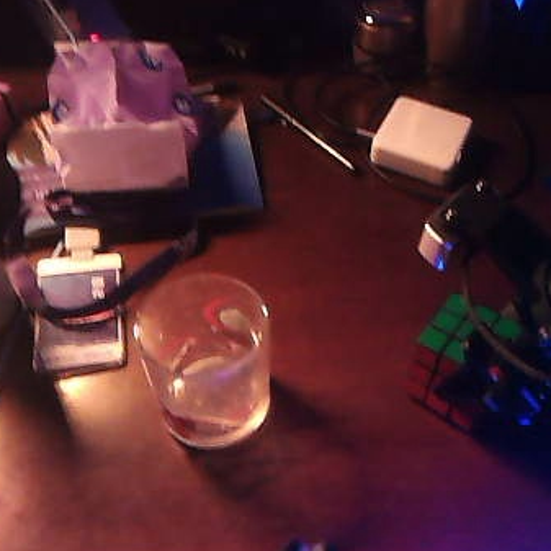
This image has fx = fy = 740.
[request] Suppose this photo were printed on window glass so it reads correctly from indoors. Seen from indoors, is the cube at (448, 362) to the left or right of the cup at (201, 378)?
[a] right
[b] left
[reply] a
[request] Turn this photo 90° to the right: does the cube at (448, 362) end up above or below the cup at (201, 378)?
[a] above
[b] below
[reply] b
